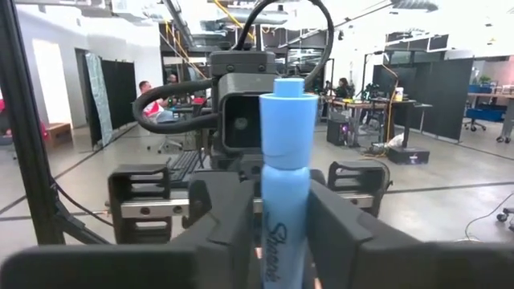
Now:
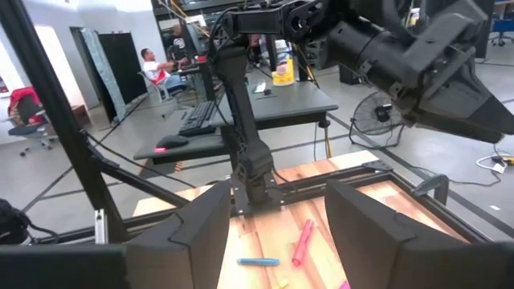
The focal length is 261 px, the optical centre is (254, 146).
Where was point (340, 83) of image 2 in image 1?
[327, 143]
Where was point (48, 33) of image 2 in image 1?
[52, 50]
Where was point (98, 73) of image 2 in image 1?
[92, 96]
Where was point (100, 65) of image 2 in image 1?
[96, 89]
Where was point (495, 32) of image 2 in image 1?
[468, 118]
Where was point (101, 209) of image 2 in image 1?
hidden
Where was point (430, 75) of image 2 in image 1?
moved
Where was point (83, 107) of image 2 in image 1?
[68, 125]
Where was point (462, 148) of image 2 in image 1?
[436, 226]
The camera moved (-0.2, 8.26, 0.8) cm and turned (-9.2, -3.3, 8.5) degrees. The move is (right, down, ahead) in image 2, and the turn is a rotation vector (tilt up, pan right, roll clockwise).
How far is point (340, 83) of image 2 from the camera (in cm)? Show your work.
Match in image 1: (327, 143)
Lens distortion: small
With the camera's turn undone = (327, 143) rotated by (9.2, 3.3, -8.5) degrees = (341, 88)
Parallax in y = 88 − 83 = 5 px, too small to triangulate
Depth ≈ 513.7 cm
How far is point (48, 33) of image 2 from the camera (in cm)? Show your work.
Match in image 1: (52, 50)
Lens distortion: small
With the camera's turn undone = (52, 50) rotated by (9.2, 3.3, -8.5) degrees = (48, 36)
Parallax in y = 36 − 33 = 3 px, too small to triangulate
Depth ≈ 456.8 cm
